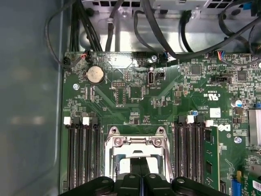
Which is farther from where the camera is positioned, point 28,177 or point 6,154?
point 28,177

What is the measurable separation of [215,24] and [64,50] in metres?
0.203

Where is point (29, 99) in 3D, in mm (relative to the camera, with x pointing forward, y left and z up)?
(134, 83, 0)

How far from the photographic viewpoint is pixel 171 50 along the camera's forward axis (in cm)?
17.1

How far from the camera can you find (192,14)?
0.217m

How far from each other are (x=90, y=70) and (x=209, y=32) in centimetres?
16.6

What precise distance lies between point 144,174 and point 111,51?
14.5 centimetres

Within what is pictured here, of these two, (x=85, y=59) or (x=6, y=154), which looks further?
(x=85, y=59)

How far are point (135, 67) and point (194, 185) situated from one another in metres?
0.141

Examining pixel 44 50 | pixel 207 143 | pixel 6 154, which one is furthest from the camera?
pixel 207 143

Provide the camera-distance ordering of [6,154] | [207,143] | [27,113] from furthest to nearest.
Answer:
[207,143] → [27,113] → [6,154]

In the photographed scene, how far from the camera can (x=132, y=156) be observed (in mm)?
182

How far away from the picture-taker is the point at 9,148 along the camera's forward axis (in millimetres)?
111

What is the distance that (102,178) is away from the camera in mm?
102

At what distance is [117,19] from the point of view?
0.713 ft

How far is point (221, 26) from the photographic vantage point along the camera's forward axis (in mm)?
192

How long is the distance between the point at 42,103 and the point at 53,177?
3.30 inches

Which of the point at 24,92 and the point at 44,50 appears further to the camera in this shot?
the point at 44,50

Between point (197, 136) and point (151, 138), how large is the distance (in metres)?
0.054

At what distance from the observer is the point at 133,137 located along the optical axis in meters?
0.186

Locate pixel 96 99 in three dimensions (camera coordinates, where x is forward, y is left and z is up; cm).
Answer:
(19.5, 4.0, 0.0)

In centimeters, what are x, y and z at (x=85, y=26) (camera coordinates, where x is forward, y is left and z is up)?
(20.9, 5.7, 9.5)

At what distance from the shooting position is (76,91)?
0.195m
